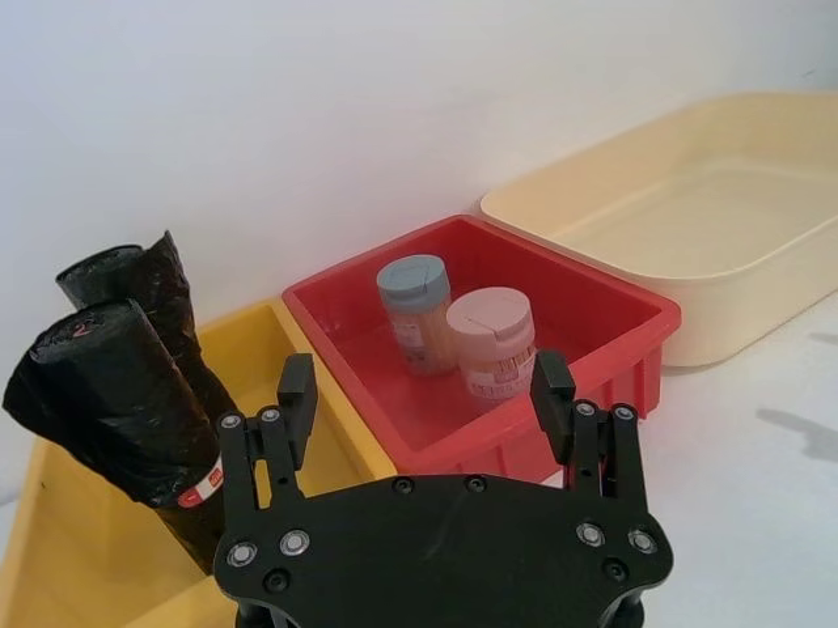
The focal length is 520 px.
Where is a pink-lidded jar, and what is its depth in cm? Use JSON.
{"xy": [490, 319], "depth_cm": 28.7}
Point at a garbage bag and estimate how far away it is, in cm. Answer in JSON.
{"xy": [97, 386], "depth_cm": 19.8}
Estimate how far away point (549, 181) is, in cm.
51.6
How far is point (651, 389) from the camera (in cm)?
29.7
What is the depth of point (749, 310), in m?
0.319
